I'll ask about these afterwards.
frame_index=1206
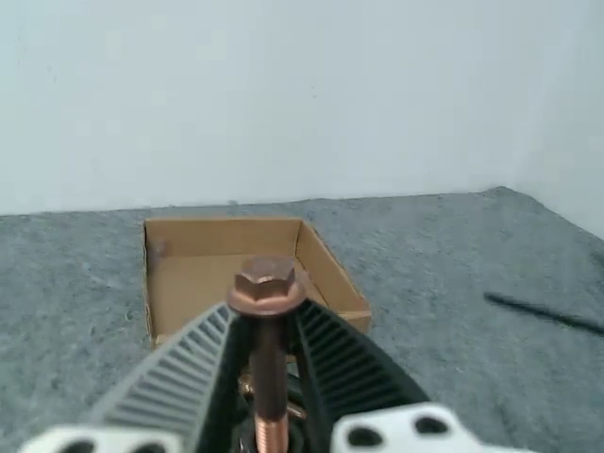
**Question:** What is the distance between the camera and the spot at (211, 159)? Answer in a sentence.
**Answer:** Measured from the camera, the spot at (211, 159) is 489 millimetres away.

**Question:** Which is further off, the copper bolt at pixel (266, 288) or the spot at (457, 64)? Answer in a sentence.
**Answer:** Of the copper bolt at pixel (266, 288) and the spot at (457, 64), the one sitting further away is the spot at (457, 64).

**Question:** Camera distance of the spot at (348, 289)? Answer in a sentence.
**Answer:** The camera sees the spot at (348, 289) at a depth of 351 millimetres.

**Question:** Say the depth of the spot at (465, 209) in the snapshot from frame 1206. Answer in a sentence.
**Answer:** The range from the camera to the spot at (465, 209) in the snapshot from frame 1206 is 577 millimetres.

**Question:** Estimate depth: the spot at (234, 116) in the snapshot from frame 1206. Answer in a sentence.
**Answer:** The photo places the spot at (234, 116) in the snapshot from frame 1206 at a depth of 475 millimetres.

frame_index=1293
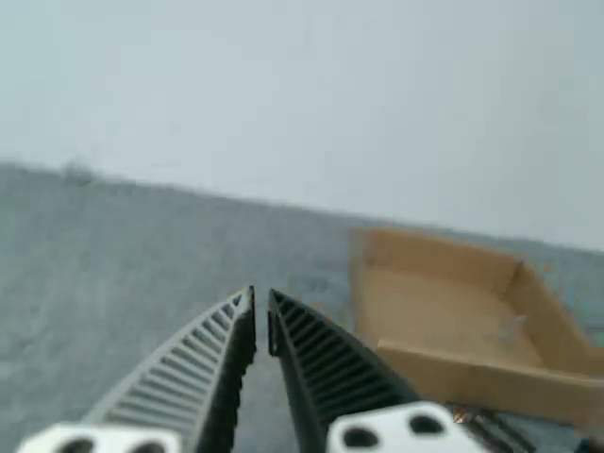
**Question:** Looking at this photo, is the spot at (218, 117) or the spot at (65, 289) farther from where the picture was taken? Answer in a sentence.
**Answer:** For the spot at (218, 117) versus the spot at (65, 289), the deeper object is the spot at (218, 117).

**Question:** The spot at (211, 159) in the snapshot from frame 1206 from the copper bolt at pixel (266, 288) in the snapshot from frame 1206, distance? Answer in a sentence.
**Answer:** Measured point to point, the spot at (211, 159) in the snapshot from frame 1206 and the copper bolt at pixel (266, 288) in the snapshot from frame 1206 are 404 millimetres apart.

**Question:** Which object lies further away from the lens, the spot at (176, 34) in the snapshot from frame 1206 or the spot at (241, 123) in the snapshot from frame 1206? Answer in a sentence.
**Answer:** Seen from the camera, of the spot at (176, 34) in the snapshot from frame 1206 and the spot at (241, 123) in the snapshot from frame 1206 the further one is the spot at (241, 123) in the snapshot from frame 1206.

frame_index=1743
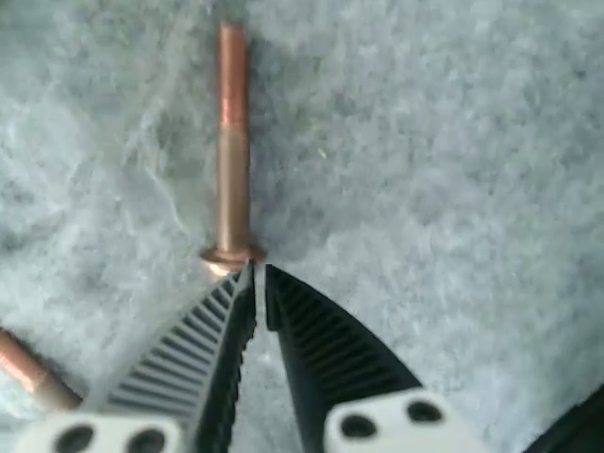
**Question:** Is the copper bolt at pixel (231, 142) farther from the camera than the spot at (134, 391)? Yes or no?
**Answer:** Yes

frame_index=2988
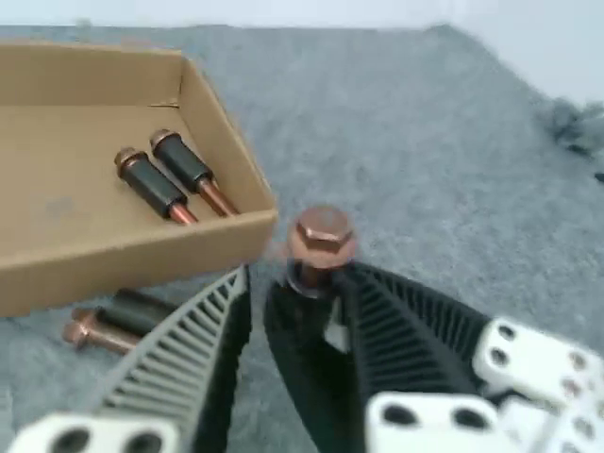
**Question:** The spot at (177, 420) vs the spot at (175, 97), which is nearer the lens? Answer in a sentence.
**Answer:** The nearer to the camera, of the spot at (177, 420) and the spot at (175, 97), is the spot at (177, 420).

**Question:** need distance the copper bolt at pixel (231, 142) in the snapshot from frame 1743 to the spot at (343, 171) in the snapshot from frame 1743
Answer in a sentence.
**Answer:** distance from the copper bolt at pixel (231, 142) in the snapshot from frame 1743 to the spot at (343, 171) in the snapshot from frame 1743 is roughly 35 millimetres

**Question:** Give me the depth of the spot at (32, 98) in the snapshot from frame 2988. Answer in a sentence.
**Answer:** Measured from the camera, the spot at (32, 98) in the snapshot from frame 2988 is 261 millimetres away.

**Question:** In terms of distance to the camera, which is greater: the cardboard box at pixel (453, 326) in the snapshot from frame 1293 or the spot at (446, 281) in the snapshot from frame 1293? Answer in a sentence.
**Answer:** Seen from the camera, of the cardboard box at pixel (453, 326) in the snapshot from frame 1293 and the spot at (446, 281) in the snapshot from frame 1293 the further one is the spot at (446, 281) in the snapshot from frame 1293.

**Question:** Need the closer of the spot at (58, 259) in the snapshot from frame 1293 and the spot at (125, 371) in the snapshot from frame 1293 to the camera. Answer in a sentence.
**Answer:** Checking the spot at (58, 259) in the snapshot from frame 1293 against the spot at (125, 371) in the snapshot from frame 1293, the one with less depth is the spot at (125, 371) in the snapshot from frame 1293.

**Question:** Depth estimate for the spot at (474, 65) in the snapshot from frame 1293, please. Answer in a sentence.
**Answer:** In camera coordinates, the spot at (474, 65) in the snapshot from frame 1293 has a depth of 419 millimetres.

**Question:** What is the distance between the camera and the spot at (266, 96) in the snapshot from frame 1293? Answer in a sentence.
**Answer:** The distance between the camera and the spot at (266, 96) in the snapshot from frame 1293 comes out to 425 millimetres.

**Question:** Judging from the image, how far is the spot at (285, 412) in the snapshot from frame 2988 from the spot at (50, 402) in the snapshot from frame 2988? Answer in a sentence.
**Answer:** The estimated distance from the spot at (50, 402) in the snapshot from frame 2988 to the spot at (285, 412) in the snapshot from frame 2988 is 97 millimetres.

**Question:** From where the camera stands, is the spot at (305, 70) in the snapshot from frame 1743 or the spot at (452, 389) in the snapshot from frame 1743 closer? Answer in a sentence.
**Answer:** In the depth comparison of the spot at (305, 70) in the snapshot from frame 1743 and the spot at (452, 389) in the snapshot from frame 1743, the closer one is the spot at (305, 70) in the snapshot from frame 1743.

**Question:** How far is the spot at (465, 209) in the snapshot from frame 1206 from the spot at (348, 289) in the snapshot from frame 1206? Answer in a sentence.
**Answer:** The real-world distance between the spot at (465, 209) in the snapshot from frame 1206 and the spot at (348, 289) in the snapshot from frame 1206 is approximately 301 millimetres.

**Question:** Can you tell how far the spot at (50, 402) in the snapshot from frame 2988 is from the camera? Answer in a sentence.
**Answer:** The spot at (50, 402) in the snapshot from frame 2988 appears at a camera distance of 170 millimetres.

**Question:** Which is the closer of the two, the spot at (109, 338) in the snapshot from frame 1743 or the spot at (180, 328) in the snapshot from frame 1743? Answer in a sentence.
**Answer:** The nearer to the camera, of the spot at (109, 338) in the snapshot from frame 1743 and the spot at (180, 328) in the snapshot from frame 1743, is the spot at (180, 328) in the snapshot from frame 1743.

